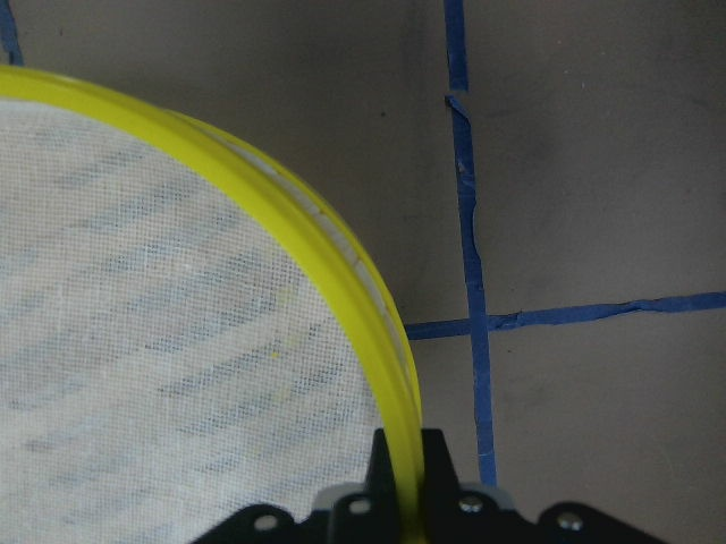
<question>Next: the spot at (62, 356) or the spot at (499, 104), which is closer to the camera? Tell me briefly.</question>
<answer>That would be the spot at (62, 356).</answer>
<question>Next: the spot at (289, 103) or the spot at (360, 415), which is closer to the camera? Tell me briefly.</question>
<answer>That would be the spot at (360, 415).</answer>
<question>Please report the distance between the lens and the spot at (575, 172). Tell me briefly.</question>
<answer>Its depth is about 11.7 inches.</answer>
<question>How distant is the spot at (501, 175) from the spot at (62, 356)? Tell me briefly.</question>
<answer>My estimate is 9.1 inches.</answer>
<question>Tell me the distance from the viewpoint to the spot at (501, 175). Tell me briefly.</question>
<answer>Approximately 11.7 inches.</answer>
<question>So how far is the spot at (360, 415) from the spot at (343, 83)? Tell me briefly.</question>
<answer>approx 7.8 inches</answer>
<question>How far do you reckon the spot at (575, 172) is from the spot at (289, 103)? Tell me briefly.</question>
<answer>They're about 6.5 inches apart.</answer>
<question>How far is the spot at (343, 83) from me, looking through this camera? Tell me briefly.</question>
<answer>Approximately 11.4 inches.</answer>
